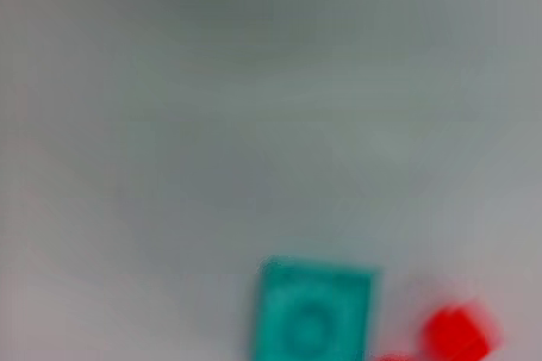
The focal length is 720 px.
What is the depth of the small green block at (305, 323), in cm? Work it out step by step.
Physical size ≈ 3.2 cm
Edge pixels: (257, 316), (367, 332)
Apparent size = √((367 − 257)² + (332 − 316)²) = 111 px
Distance from the camera = focal length × physical size ÷ apparent size = 720 × 3.2 ÷ 111 = 20.8 cm
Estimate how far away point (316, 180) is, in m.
0.225
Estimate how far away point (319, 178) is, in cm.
22.5
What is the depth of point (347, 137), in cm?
22.6
